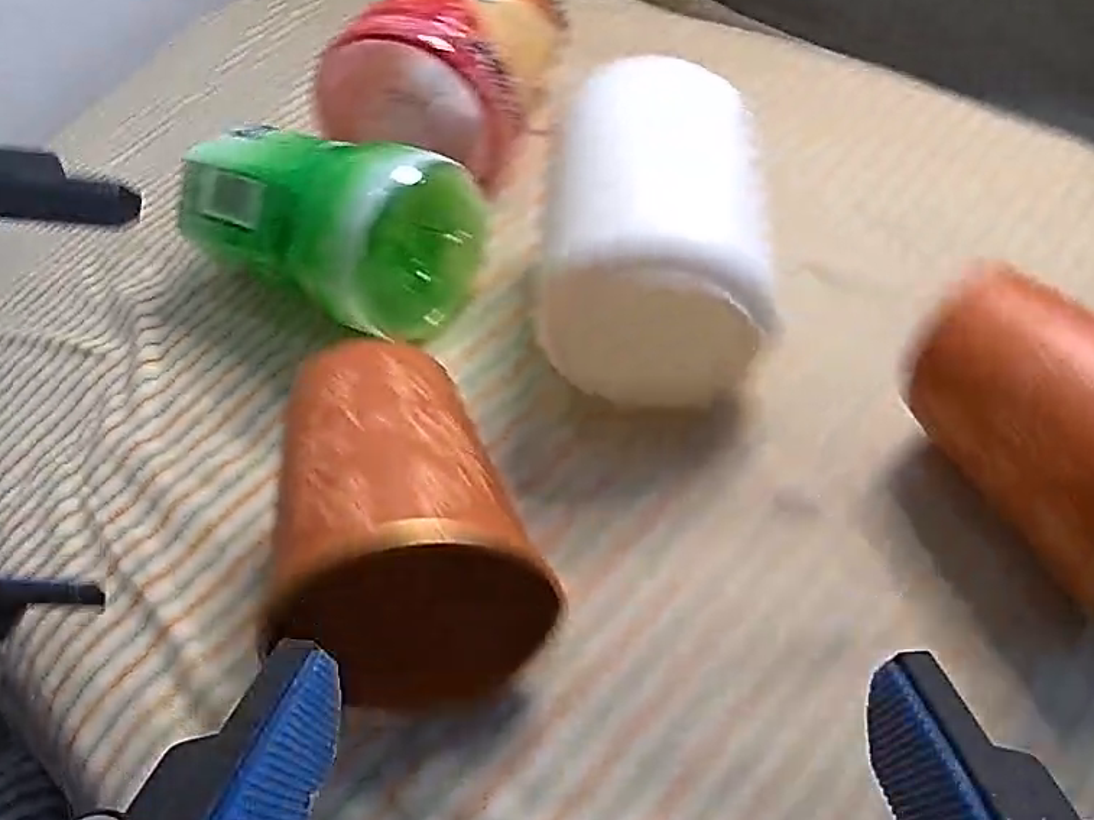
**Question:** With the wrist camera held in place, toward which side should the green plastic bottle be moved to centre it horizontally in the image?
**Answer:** right

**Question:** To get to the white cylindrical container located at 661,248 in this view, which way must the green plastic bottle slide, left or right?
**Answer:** right

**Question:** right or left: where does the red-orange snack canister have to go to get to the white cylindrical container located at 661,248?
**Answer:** right

